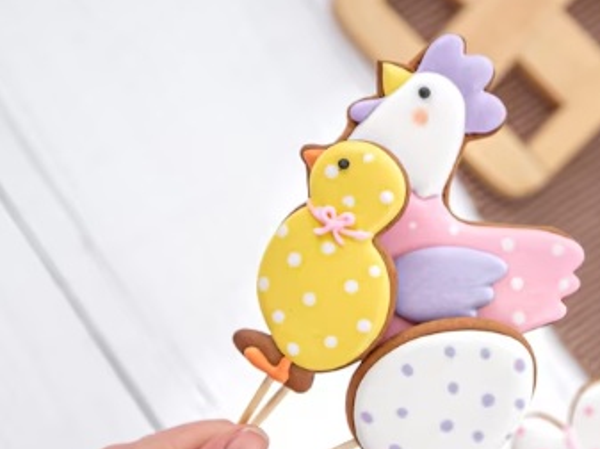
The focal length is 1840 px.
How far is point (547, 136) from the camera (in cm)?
69.7
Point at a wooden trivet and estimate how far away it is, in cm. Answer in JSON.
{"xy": [520, 6], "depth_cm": 69.7}
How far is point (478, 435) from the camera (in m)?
0.518
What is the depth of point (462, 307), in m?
0.513
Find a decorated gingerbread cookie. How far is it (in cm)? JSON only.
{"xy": [433, 228], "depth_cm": 51.0}
